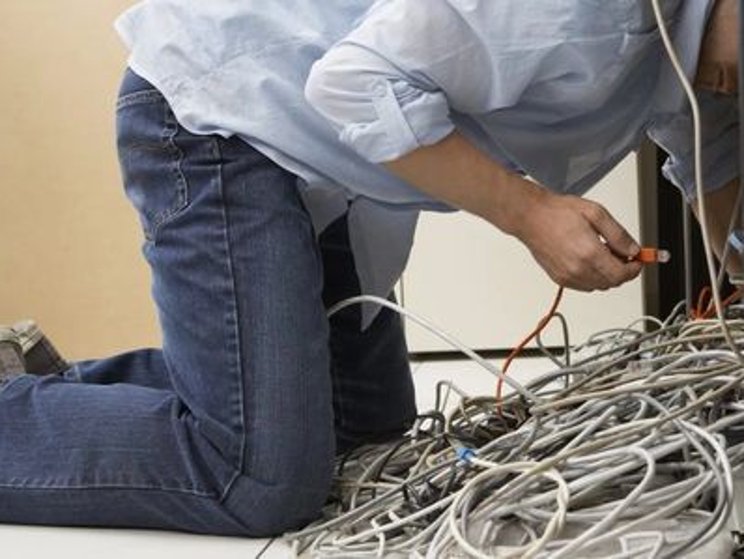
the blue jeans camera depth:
2.2 meters
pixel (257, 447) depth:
2.2 meters
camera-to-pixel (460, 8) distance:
2.0 meters
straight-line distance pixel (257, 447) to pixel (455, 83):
0.5 meters
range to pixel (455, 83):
2.0 meters
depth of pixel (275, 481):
2.2 meters
